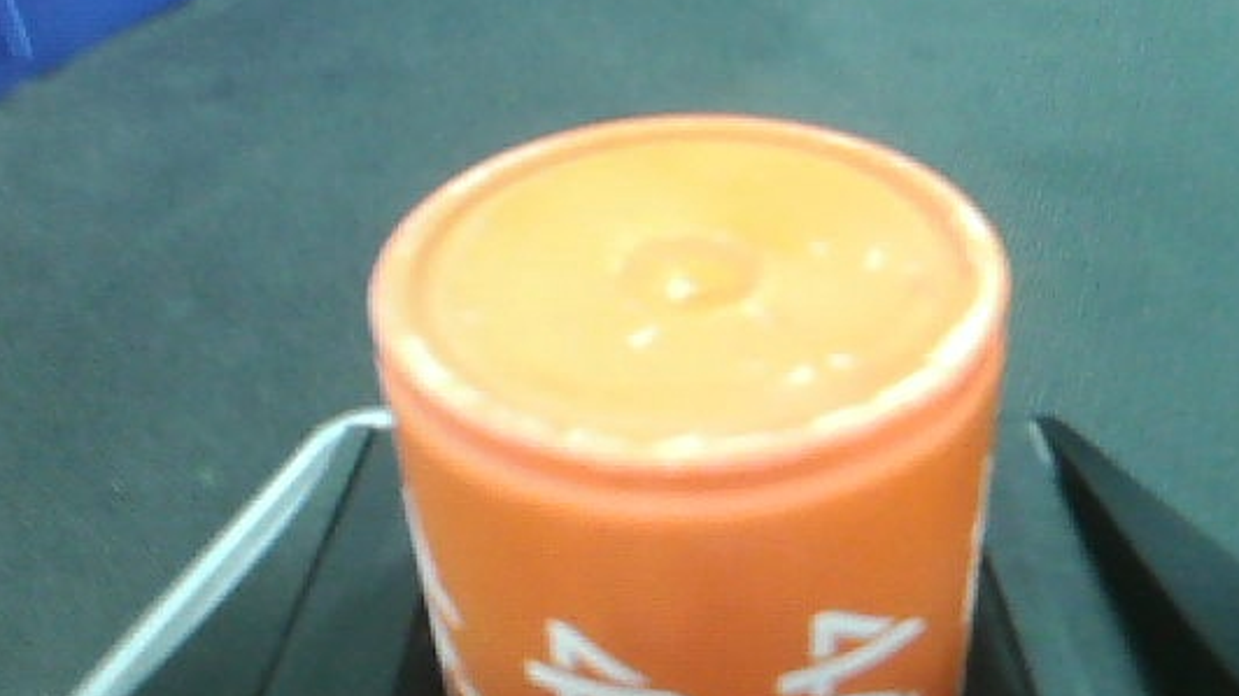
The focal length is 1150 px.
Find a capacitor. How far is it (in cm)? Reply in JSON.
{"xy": [692, 436], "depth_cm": 6.4}
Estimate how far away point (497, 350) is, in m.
0.071
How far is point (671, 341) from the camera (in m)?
0.072
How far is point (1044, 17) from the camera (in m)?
0.525
